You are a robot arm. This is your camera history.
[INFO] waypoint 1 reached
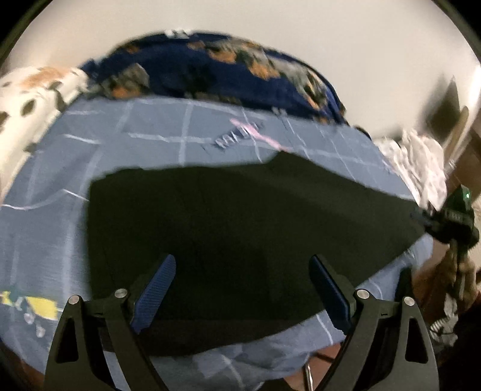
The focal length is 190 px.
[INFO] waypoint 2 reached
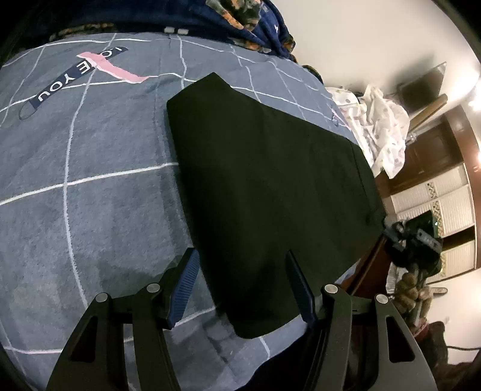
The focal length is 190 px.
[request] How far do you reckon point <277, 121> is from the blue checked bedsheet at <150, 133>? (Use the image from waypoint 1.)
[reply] Approx. 29.2 cm
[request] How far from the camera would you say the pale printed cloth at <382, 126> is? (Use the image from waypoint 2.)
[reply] Approx. 75.7 cm
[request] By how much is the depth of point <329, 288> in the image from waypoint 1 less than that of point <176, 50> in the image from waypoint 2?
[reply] 11.9 cm
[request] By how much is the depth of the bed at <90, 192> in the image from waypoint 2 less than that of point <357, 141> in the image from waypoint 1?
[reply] 47.3 cm
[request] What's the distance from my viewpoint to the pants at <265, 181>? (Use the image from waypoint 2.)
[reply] Approx. 15.5 cm
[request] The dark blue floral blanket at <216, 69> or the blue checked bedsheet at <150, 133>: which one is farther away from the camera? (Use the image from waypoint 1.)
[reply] The dark blue floral blanket
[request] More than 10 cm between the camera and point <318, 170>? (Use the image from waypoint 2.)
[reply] Yes
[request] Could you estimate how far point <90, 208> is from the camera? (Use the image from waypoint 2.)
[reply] Approx. 10.3 cm
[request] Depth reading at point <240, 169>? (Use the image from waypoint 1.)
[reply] Approx. 23.5 cm
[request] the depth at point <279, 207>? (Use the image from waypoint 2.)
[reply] Approx. 15.2 cm
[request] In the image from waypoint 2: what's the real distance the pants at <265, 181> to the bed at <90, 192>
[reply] Approx. 14.3 cm
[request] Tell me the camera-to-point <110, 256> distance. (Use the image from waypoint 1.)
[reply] Approx. 12.5 cm
